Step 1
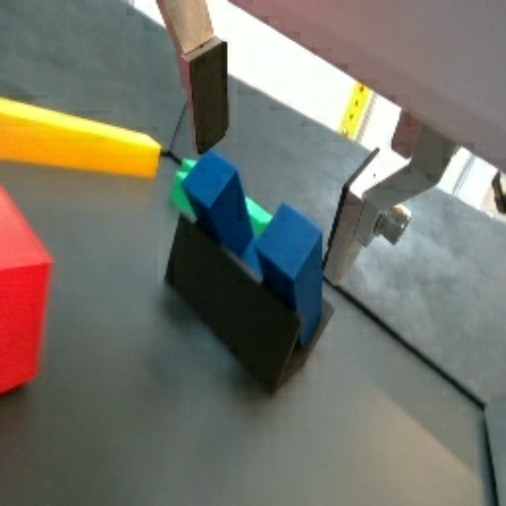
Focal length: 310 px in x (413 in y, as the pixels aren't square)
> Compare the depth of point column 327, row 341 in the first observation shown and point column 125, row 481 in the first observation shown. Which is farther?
I think point column 327, row 341 in the first observation shown.
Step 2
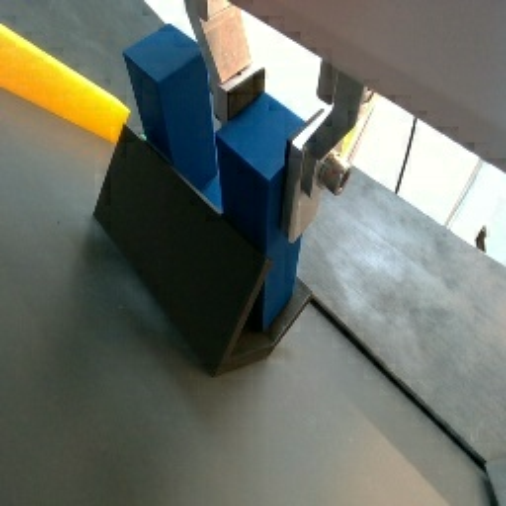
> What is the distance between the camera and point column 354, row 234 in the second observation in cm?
Looks like 40.5 centimeters.
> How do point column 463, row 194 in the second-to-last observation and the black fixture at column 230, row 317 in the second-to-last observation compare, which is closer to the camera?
It looks like the black fixture at column 230, row 317 in the second-to-last observation is nearer.
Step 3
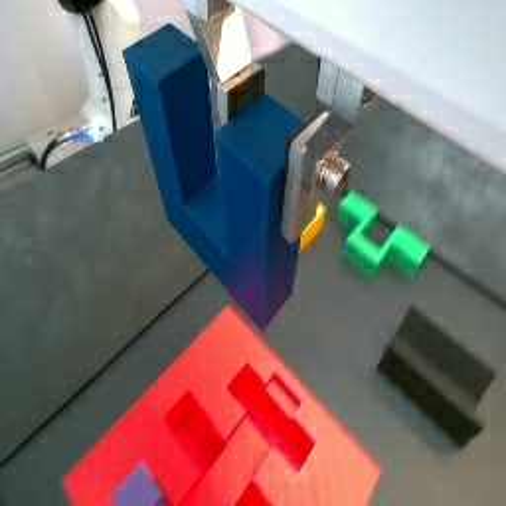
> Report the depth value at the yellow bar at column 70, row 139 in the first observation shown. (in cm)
I'd say 34.6 centimeters.
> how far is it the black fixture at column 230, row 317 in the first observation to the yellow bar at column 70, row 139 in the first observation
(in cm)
25.7 centimeters or so.
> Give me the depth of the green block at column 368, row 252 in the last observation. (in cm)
Roughly 52.3 centimeters.
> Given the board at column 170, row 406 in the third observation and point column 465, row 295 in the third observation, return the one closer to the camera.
The nearer one is the board at column 170, row 406 in the third observation.
